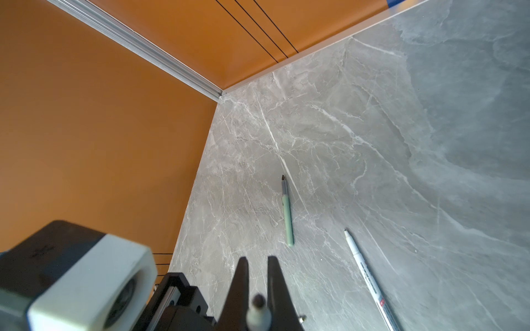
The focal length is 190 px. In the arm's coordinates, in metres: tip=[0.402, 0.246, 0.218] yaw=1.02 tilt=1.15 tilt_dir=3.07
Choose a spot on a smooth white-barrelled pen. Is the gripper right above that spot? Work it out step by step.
Smooth white-barrelled pen: pixel (368, 278)
Going straight down, the gripper lands at: (382, 266)
Error right in the picture ≈ -0.015 m
Error up in the picture ≈ -0.012 m
Picture right, in the arm's axes = (cos(yaw), sin(yaw)) = (cos(1.02), sin(1.02)) = (0.523, 0.852)
Picture up, in the arm's axes = (-sin(yaw), cos(yaw)) = (-0.852, 0.523)
Move = error right × picture right + error up × picture up = -0.015 × (0.523, 0.852) + (-0.012) × (-0.852, 0.523) = (0.002, -0.019) m
Target = tip + move = (0.402, 0.246) + (0.002, -0.019) = (0.404, 0.227) m
Distance to move = √(0.002² + (-0.019)²) = 0.019 m
Lined up (within 0.02 m)? 0.019 < 0.02, so yes
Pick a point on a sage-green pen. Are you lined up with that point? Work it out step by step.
Sage-green pen: pixel (284, 182)
Going straight down, the gripper lands at: (382, 266)
Error right in the picture ≈ -0.132 m
Error up in the picture ≈ 0.134 m
Picture right, in the arm's axes = (cos(yaw), sin(yaw)) = (cos(1.02), sin(1.02)) = (0.523, 0.852)
Picture up, in the arm's axes = (-sin(yaw), cos(yaw)) = (-0.852, 0.523)
Move = error right × picture right + error up × picture up = -0.132 × (0.523, 0.852) + 0.134 × (-0.852, 0.523) = (-0.183, -0.042) m
Target = tip + move = (0.402, 0.246) + (-0.183, -0.042) = (0.219, 0.204) m
Distance to move = √((-0.183)² + (-0.042)²) = 0.188 m
Lined up (within 0.02 m)? 0.188 ≥ 0.02, so no
